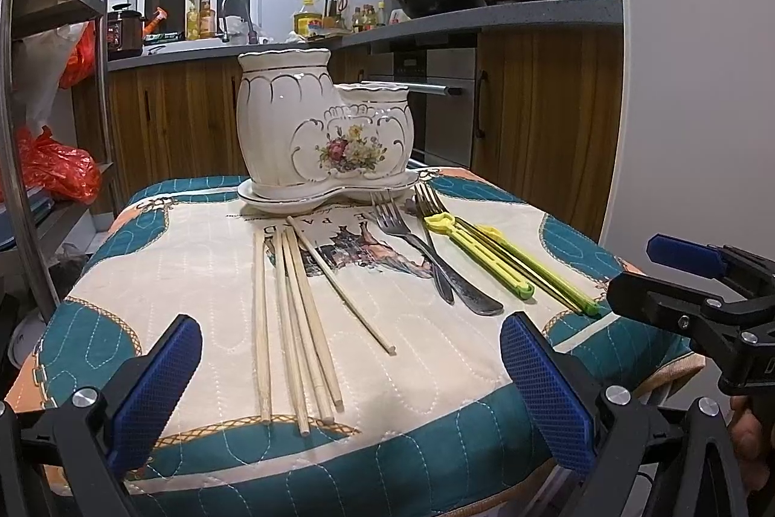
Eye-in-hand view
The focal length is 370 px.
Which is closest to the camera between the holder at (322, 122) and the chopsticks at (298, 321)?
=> the chopsticks
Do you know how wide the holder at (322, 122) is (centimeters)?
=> 16.5 centimeters
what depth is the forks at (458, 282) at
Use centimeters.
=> 23.1 centimeters
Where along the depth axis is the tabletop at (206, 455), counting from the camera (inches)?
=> 4.7 inches
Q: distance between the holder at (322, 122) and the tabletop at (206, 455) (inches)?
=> 10.3 inches
